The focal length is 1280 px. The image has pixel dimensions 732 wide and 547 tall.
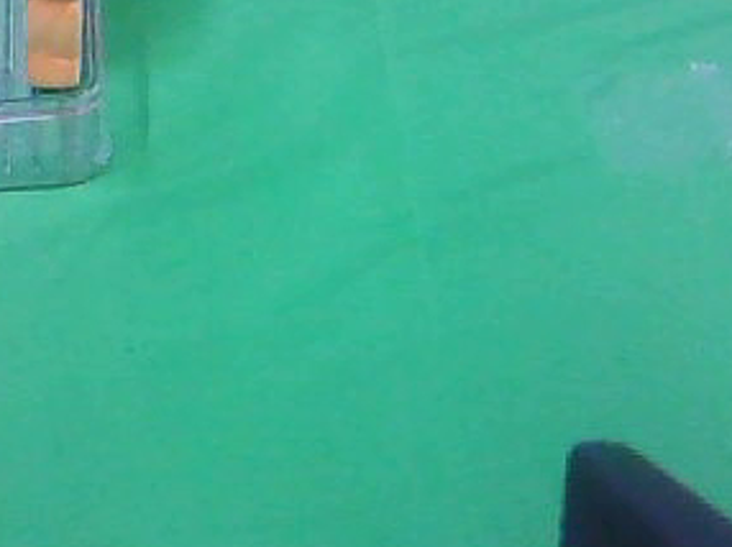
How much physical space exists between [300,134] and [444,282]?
0.268ft

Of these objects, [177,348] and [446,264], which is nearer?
[177,348]

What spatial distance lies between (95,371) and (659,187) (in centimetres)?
20.7

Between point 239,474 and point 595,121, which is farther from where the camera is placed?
point 595,121

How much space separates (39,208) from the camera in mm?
442

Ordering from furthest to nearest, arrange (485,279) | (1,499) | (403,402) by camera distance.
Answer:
(485,279) > (403,402) > (1,499)

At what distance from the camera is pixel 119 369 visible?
0.406 metres

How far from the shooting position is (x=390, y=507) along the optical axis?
1.265 feet

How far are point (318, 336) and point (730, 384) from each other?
0.422 ft

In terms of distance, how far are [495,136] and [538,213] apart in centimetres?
3.7

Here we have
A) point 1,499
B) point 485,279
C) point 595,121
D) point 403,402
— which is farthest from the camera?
point 595,121

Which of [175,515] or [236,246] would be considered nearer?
[175,515]

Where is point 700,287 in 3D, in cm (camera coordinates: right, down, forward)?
(10.9, 0.4, 44.1)

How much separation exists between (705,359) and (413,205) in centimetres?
10.7

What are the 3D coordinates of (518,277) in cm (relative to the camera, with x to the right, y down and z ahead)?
(5.0, 0.1, 43.8)

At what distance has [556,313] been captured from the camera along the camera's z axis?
0.431m

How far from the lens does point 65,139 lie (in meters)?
0.441

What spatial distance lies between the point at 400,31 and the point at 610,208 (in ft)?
0.365

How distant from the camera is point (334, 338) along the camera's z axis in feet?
1.374

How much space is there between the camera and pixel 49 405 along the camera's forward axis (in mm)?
397

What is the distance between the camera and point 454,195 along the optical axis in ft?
1.503

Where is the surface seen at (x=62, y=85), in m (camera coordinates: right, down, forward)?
(-0.114, -0.071, 0.471)

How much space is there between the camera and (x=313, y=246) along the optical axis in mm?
440
